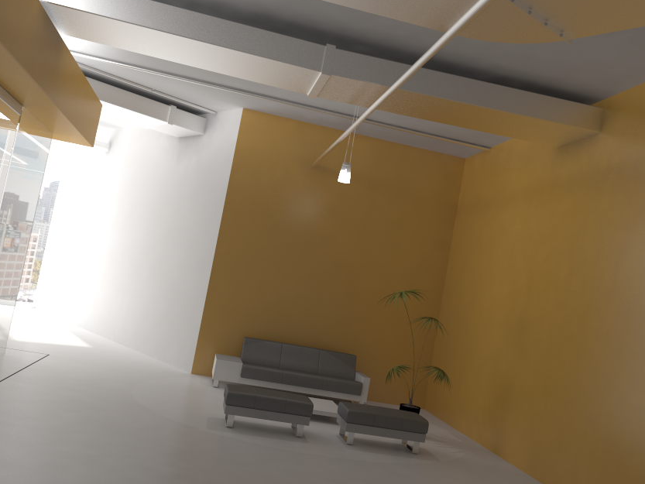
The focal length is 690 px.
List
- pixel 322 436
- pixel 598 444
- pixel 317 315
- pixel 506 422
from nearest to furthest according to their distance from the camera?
pixel 598 444, pixel 322 436, pixel 506 422, pixel 317 315

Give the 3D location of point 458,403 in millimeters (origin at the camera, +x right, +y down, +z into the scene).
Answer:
(2085, 2477, 10529)

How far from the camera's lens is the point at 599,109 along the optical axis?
26.1 ft

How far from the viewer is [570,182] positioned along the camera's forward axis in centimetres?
841

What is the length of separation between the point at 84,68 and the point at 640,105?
820 centimetres

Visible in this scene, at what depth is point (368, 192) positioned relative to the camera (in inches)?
470

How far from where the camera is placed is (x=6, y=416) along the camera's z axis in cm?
663

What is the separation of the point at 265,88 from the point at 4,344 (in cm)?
527

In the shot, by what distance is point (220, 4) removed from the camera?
24.0 ft

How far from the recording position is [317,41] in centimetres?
787

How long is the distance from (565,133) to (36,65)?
5.98 meters

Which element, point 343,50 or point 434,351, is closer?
point 343,50

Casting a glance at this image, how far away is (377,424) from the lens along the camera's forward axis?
26.3ft

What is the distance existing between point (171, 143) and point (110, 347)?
402 centimetres

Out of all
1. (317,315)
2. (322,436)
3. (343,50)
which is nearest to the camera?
(343,50)

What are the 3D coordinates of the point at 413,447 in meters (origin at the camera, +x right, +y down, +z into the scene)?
(1.08, 2.44, 8.13)

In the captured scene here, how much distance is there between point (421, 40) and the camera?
727cm

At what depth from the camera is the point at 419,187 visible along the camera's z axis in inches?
476

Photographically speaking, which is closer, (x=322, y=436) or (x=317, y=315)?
(x=322, y=436)

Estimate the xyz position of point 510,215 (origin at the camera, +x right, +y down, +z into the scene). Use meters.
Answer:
(2.74, -0.38, 9.93)

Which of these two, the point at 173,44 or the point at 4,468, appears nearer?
the point at 4,468

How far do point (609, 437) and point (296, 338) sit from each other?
5.91 meters

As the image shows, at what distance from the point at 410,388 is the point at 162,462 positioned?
6649 mm
